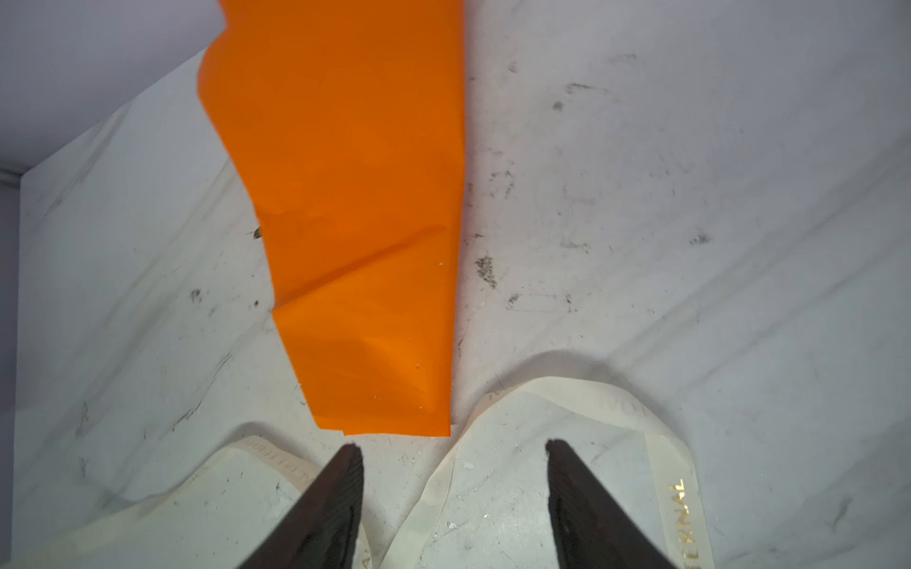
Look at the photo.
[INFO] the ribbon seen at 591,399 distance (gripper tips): 17.8 cm
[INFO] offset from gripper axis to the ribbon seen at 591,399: right by 10.6 cm and down by 9.3 cm
